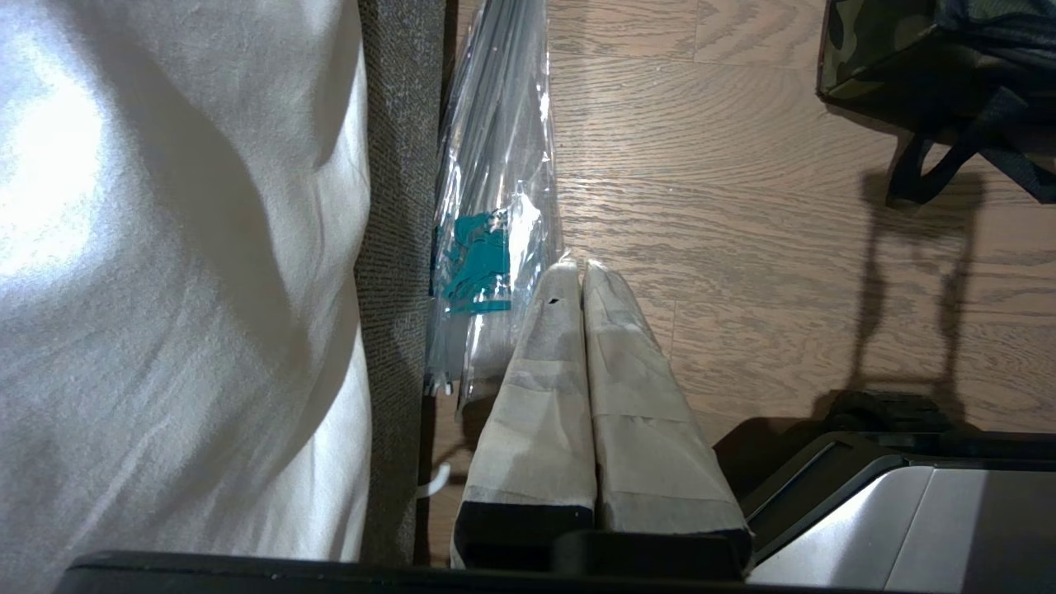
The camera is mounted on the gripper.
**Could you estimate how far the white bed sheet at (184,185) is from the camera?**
I'd say 14.1 cm.

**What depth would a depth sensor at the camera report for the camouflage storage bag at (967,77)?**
Its depth is about 44.4 cm.

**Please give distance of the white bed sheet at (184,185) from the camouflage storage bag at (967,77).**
Best guess: 57.1 cm.

